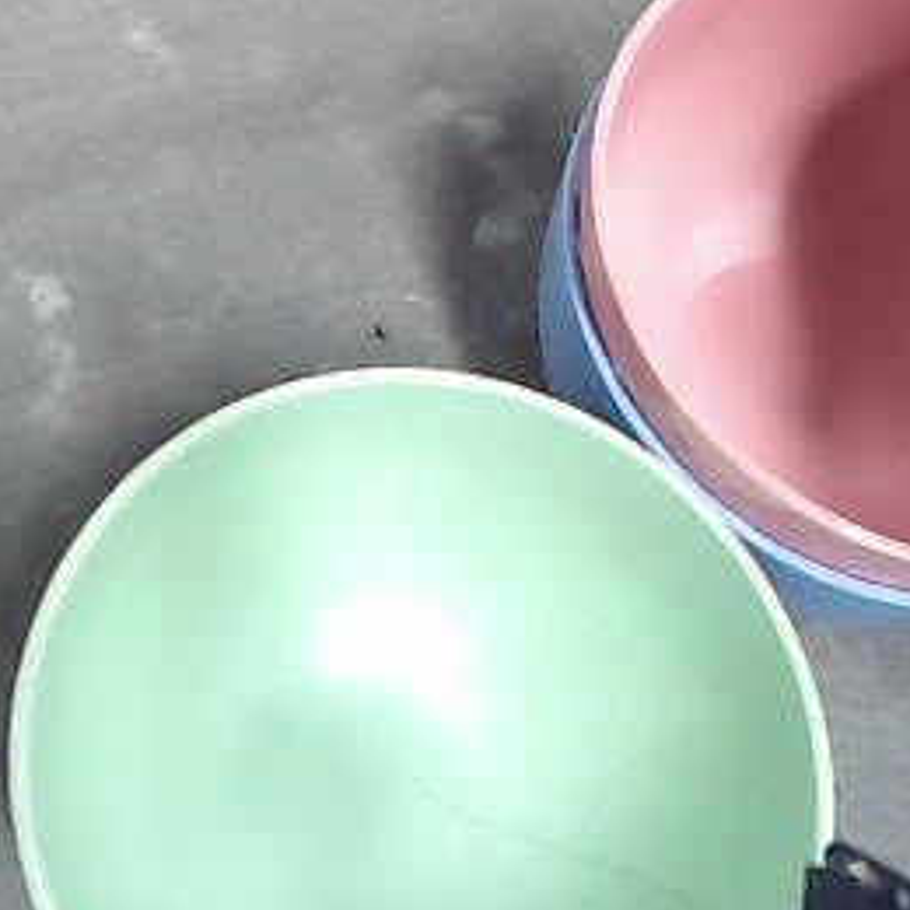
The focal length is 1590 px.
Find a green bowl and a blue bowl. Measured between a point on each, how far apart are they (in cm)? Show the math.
Green bowl: pixel (425, 789), depth ≈ 35.2 cm
Blue bowl: pixel (575, 351), depth ≈ 33.6 cm
Gap across the image ≈ 10.0 cm
Depth gap = 35.2 - 33.6 = 1.6 cm
Total distance = √(gap across the image² + depth gap²) = √(10.0² + 1.6²) = 10.1 cm
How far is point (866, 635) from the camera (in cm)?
39.6
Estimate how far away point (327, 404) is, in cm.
30.4
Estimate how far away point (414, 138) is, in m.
0.415
